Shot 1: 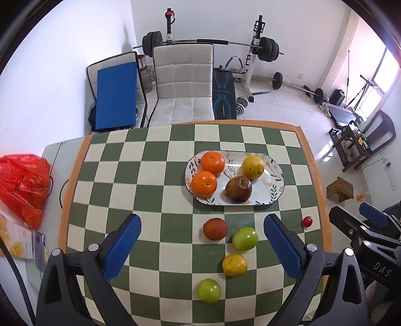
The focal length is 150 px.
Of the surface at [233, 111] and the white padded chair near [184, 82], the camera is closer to the white padded chair near [184, 82].
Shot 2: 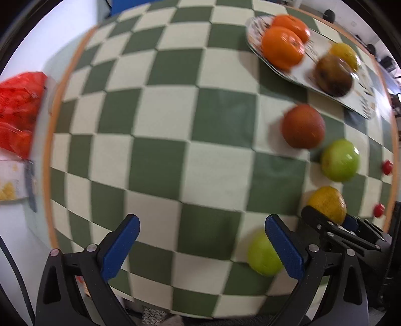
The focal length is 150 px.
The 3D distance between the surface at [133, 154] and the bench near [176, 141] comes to 0.2 feet.
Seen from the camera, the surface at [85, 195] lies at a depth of 0.7 feet.
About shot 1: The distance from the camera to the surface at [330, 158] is 4.6 feet.
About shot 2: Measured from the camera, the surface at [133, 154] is 0.6 feet away.
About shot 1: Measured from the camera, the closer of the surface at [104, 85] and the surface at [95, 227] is the surface at [95, 227].
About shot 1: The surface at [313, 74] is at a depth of 5.7 feet.
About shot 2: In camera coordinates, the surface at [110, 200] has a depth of 0.7 feet.
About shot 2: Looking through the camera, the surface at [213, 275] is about 0.6 feet away.
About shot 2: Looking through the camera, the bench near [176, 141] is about 0.6 feet away.
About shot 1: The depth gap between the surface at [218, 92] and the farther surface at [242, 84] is 1.4 feet.
